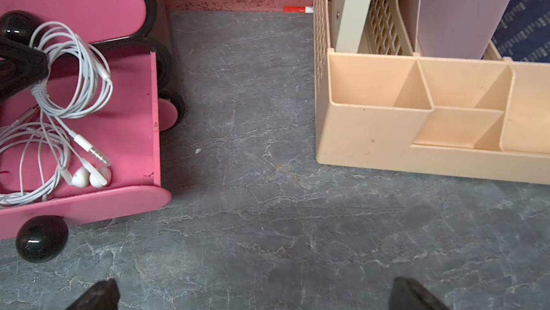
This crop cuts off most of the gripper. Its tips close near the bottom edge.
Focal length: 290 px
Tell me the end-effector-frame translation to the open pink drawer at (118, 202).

It's 9.9 centimetres left, 5.6 centimetres down and 11.0 centimetres forward in the gripper's frame.

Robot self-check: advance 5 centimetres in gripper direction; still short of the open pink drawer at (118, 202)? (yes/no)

yes

